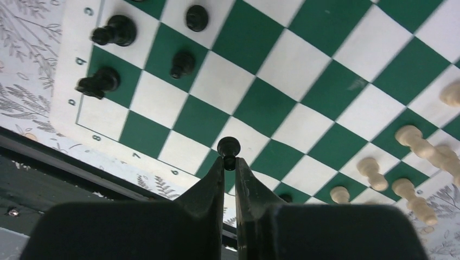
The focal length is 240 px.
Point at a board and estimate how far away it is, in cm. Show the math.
Position in the image: (304, 114)
Opposite edges: (52, 102), (440, 102)
Size in pixels = 440 − 52 = 388 px
Physical size ≈ 30.0 cm
Depth = focal length × physical size ÷ size in pixels = 240 × 30.0 ÷ 388 = 18.6 cm
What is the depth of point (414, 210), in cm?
19.0
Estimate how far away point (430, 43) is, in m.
0.151
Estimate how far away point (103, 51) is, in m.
0.166
